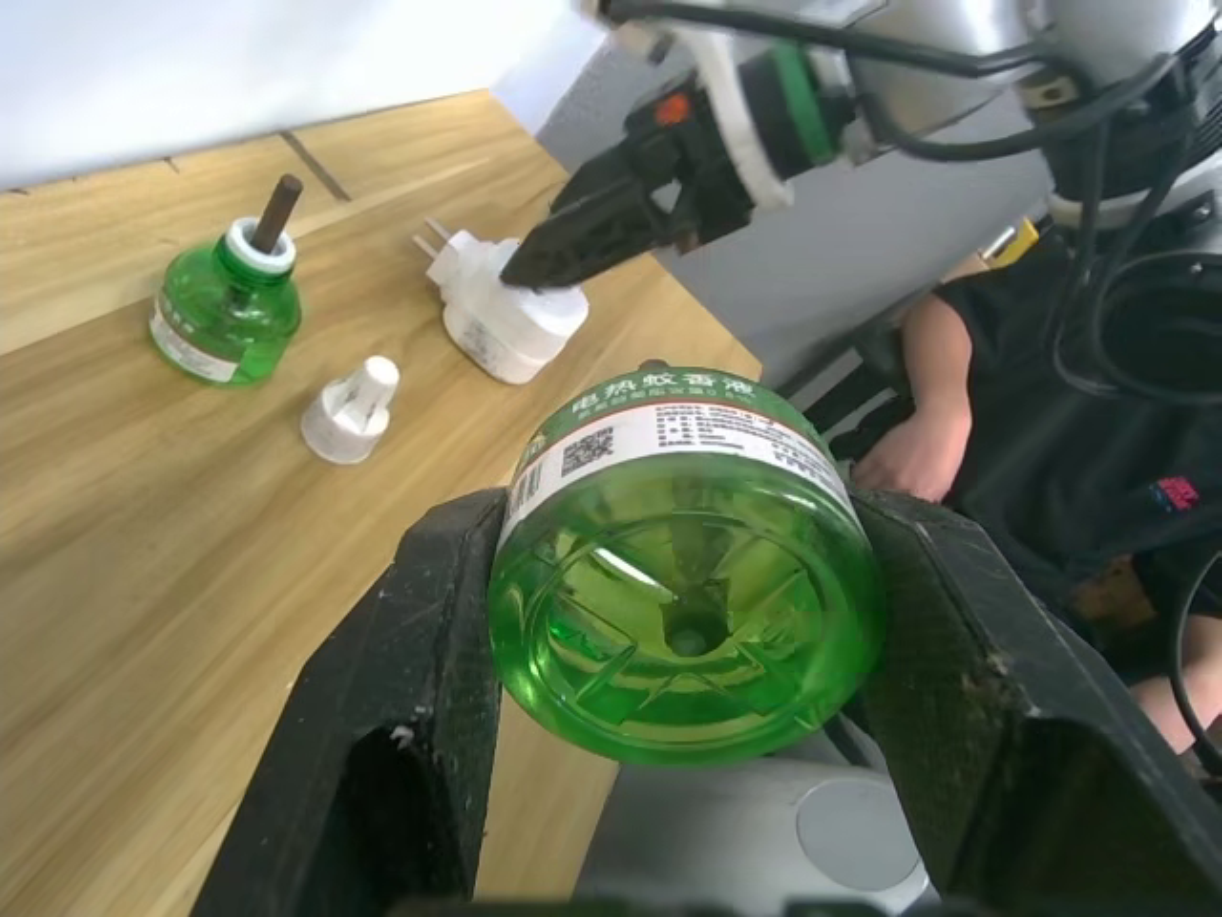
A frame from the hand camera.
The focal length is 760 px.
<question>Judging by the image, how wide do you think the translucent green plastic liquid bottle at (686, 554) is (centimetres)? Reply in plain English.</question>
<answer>The width across the translucent green plastic liquid bottle at (686, 554) works out to 4.1 centimetres.</answer>
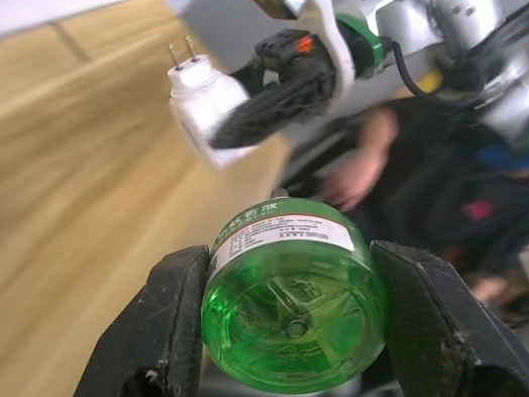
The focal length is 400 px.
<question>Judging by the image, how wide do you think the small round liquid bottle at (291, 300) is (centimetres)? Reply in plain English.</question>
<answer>The width across the small round liquid bottle at (291, 300) works out to 3.7 centimetres.</answer>
